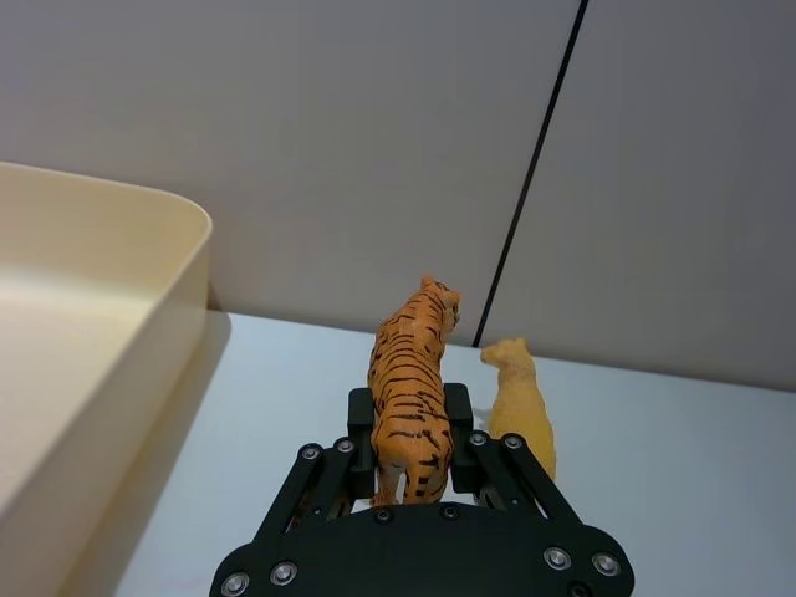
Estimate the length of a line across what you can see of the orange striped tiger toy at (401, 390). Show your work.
Actual size ≈ 2.4 cm
Opposite edges: (369, 389), (443, 393)
Apparent size = √((443 - 369)² + (393 - 389)²) = 74 px
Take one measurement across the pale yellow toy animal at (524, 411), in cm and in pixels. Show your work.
Actual size ≈ 2.8 cm
Opposite edges: (488, 422), (545, 406)
Apparent size = √((545 - 488)² + (422 - 406)²) = 59 px
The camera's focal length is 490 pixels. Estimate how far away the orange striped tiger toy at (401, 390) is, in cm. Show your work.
Distance from the camera = focal length × actual size / apparent size = 490 × 2.4 / 74 = 15.9 cm
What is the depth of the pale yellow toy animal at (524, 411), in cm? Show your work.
Distance from the camera = focal length × actual size / apparent size = 490 × 2.8 / 59 = 23.3 cm
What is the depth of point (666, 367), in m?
0.369
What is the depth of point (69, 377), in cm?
26.4
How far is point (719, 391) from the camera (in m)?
0.359
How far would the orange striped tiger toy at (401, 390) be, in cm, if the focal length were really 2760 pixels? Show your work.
Distance from the camera = focal length × actual size / apparent size = 2760 × 2.4 / 74 = 89.5 cm
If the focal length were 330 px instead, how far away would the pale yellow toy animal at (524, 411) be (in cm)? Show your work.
Distance from the camera = focal length × actual size / apparent size = 330 × 2.8 / 59 = 15.7 cm
